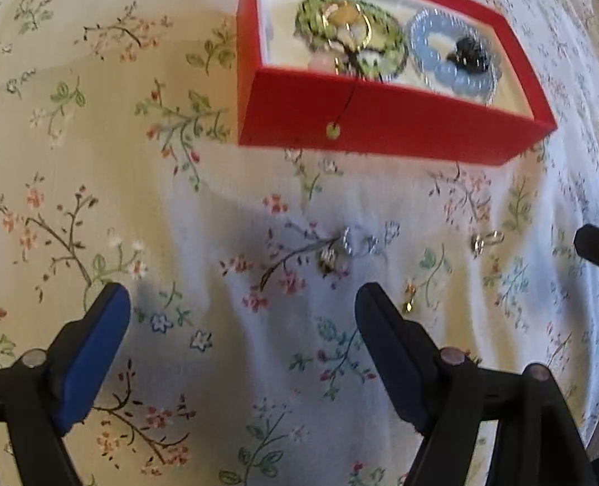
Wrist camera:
Input: Which has the larger distance to the camera, the spot at pixel [410, 4] or the spot at pixel [207, 395]?
Output: The spot at pixel [410, 4]
Input: camera to the spot at pixel [231, 35] longer than camera to the spot at pixel [44, 172]? (yes/no)
Output: Yes
Input: Depth estimate for the spot at pixel [373, 201], please.
Output: 0.169 meters
Input: How far is the spot at pixel [122, 21] from where the picture was taken?
Output: 0.146 meters
Input: Distance of the spot at pixel [14, 118] from the lens?
Output: 0.127 meters
